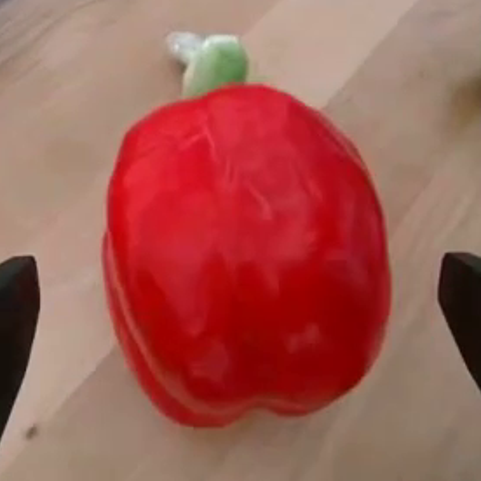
How far should the jaws open to grab the red pepper at (246, 258)? (Unit: centimeters) Return JSON. -> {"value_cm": 6.6}
distance from camera to the red pepper at (246, 258)? (Unit: centimeters) Return JSON. -> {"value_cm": 12.0}
